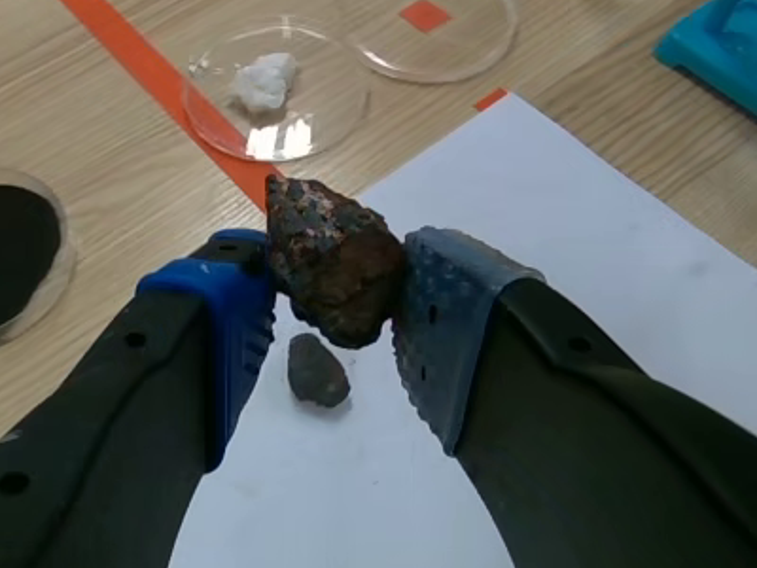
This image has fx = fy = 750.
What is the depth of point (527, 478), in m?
0.107
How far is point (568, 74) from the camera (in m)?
0.363
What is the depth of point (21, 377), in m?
0.295
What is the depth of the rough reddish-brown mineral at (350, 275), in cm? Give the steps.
True span ~ 2.9 cm
Edge pixels: (267, 229), (396, 301)
Span in pixels = sqrt((396 - 267)**2 + (301 - 229)**2) = 148 px
Distance = focal length * true span / span in pixels = 750 * 2.9 / 148 = 14.7 cm
